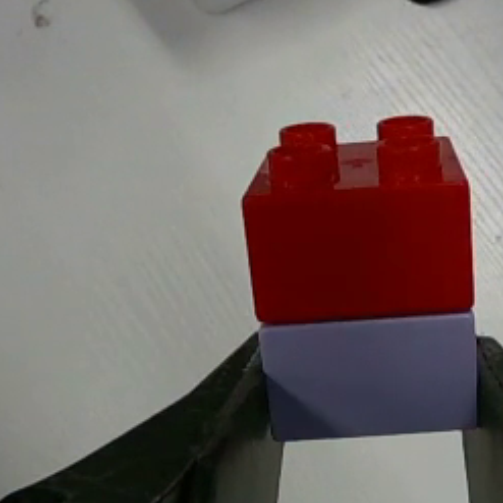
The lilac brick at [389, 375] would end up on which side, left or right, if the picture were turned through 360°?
right
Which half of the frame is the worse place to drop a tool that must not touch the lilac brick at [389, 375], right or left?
right
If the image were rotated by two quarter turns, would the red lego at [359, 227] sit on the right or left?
left
